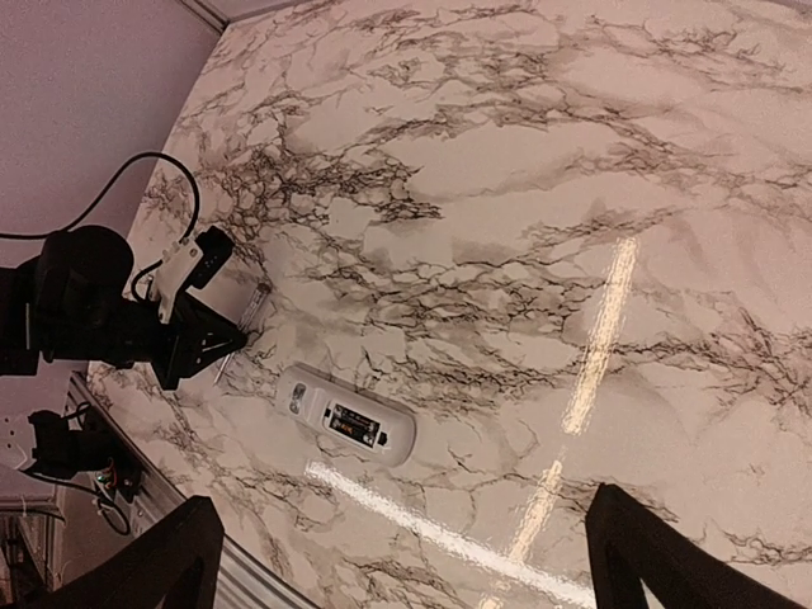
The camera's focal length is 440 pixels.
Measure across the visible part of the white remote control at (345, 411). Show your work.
Actual size ≈ 4.1 cm
Endpoints: (335, 437), (354, 392)
Size in pixels = √((354 − 335)² + (437 − 392)²) = 49 px
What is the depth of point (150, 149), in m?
0.687
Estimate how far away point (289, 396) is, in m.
0.380
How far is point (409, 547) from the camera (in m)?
0.322
